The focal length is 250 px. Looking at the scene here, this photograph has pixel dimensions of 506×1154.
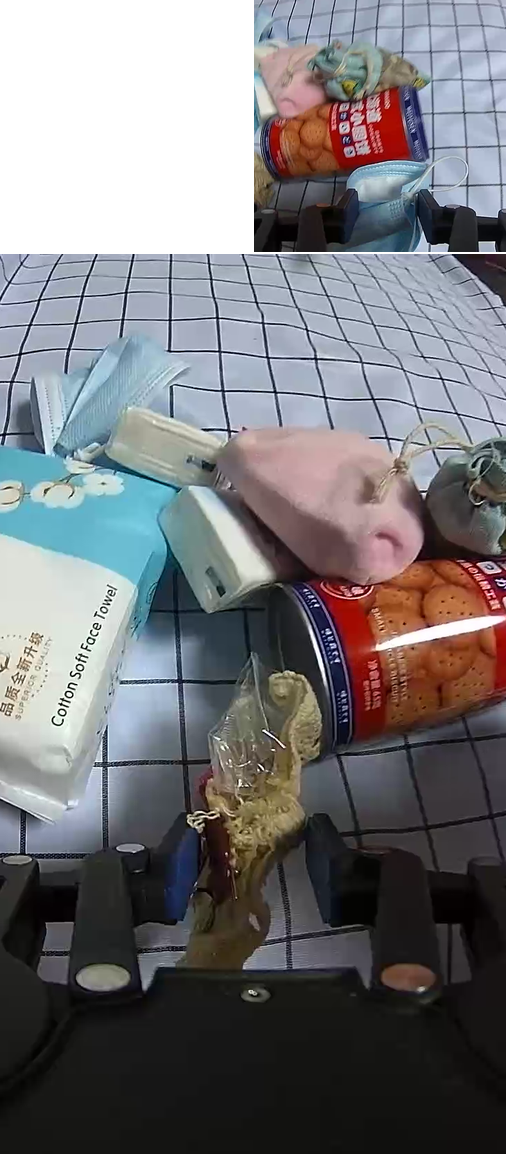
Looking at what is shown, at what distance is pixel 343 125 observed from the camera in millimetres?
216

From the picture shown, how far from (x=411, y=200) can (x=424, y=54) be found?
21.4 cm

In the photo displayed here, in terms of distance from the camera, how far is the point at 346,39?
1.092 ft

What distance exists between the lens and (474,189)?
0.23 meters

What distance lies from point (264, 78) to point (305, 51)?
52mm

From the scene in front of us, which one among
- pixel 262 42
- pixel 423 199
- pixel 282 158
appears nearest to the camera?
pixel 423 199

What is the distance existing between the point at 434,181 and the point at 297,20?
11.85 inches

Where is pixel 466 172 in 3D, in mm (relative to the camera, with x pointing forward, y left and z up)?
(241, -86, -46)

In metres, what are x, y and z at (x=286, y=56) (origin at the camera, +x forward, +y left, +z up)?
(0.248, 0.098, 0.073)

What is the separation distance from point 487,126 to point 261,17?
1.035 ft

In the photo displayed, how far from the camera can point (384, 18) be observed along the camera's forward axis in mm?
326

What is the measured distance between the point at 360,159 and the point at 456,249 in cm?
15.8

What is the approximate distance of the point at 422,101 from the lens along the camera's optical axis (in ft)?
0.93

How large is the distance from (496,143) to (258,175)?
0.26 metres

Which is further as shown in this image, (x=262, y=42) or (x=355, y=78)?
(x=262, y=42)

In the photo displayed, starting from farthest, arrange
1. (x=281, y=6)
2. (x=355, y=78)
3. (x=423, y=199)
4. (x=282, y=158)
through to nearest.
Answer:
(x=281, y=6), (x=282, y=158), (x=355, y=78), (x=423, y=199)

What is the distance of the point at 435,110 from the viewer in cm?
27.6

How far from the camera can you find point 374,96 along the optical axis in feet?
0.73

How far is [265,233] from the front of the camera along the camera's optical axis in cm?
7.2

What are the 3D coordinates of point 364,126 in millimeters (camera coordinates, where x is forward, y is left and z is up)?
(212, 13, 0)

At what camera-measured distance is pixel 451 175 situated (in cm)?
24.5

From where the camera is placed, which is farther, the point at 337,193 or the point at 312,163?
the point at 337,193

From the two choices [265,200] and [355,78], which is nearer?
[355,78]
